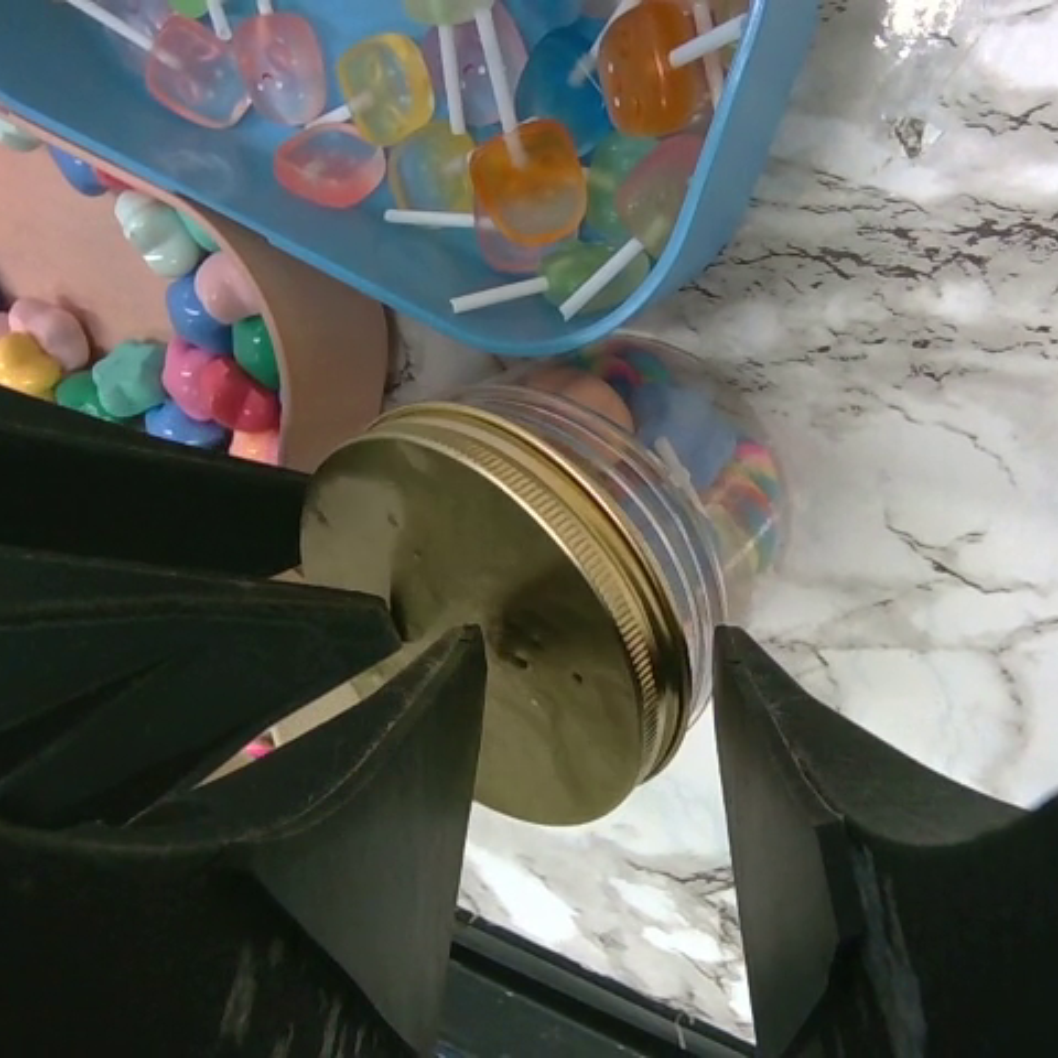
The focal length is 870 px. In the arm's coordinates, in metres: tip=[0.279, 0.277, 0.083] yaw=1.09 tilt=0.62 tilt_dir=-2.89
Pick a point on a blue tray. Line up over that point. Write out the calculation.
Blue tray: pixel (45, 60)
Where the gripper would land: (596, 648)
Error right in the image ≈ -0.153 m
Error up in the image ≈ 0.098 m
Image right, in the arm's axes = (cos(yaw), sin(yaw)) = (cos(1.09), sin(1.09)) = (0.462, 0.887)
Image up, in the arm's axes = (-sin(yaw), cos(yaw)) = (-0.887, 0.462)
Move = error right · image right + error up · image up = -0.153 · (0.462, 0.887) + 0.098 · (-0.887, 0.462) = (-0.158, -0.090) m
New position = tip + move = (0.279, 0.277) + (-0.158, -0.090) = (0.121, 0.187) m
Distance to move = √((-0.158)² + (-0.090)²) = 0.182 m
Lined up already (within 0.02 m)? 0.182 ≥ 0.02, so no
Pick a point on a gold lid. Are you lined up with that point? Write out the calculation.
Gold lid: pixel (446, 512)
Where the gripper would land: (596, 648)
Error right in the image ≈ -0.023 m
Error up in the image ≈ 0.024 m
Image right, in the arm's axes = (cos(yaw), sin(yaw)) = (cos(1.09), sin(1.09)) = (0.462, 0.887)
Image up, in the arm's axes = (-sin(yaw), cos(yaw)) = (-0.887, 0.462)
Move = error right · image right + error up · image up = -0.023 · (0.462, 0.887) + 0.024 · (-0.887, 0.462) = (-0.032, -0.009) m
New position = tip + move = (0.279, 0.277) + (-0.032, -0.009) = (0.247, 0.268) m
Distance to move = √((-0.032)² + (-0.009)²) = 0.033 m
Lined up (within 0.02 m)? 0.033 ≥ 0.02, so no
